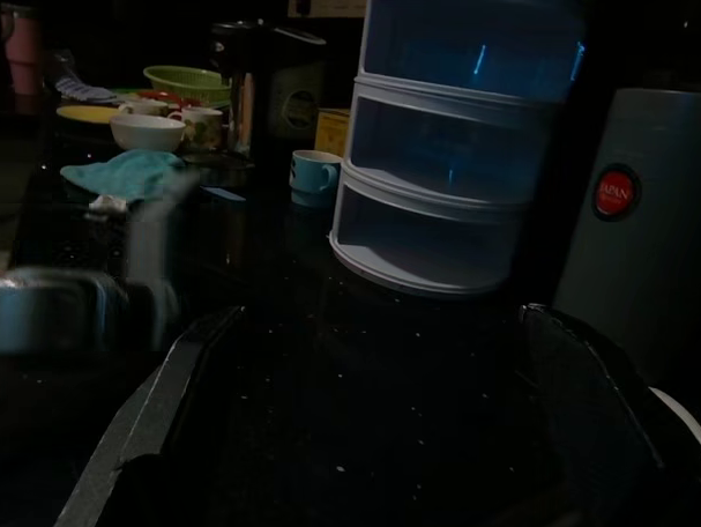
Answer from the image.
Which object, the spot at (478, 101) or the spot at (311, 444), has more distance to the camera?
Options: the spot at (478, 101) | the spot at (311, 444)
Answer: the spot at (478, 101)
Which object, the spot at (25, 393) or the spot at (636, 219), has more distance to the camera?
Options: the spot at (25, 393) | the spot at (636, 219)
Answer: the spot at (636, 219)
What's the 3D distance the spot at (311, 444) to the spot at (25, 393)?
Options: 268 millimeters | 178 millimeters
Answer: 178 millimeters
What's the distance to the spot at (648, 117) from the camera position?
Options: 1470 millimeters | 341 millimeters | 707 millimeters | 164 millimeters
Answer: 341 millimeters
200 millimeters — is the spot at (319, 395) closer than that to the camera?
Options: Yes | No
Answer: No
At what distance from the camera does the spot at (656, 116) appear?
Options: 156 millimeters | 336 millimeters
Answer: 336 millimeters
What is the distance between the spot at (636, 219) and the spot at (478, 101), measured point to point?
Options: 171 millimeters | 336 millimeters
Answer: 171 millimeters
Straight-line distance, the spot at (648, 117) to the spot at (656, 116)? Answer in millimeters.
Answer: 6 millimeters
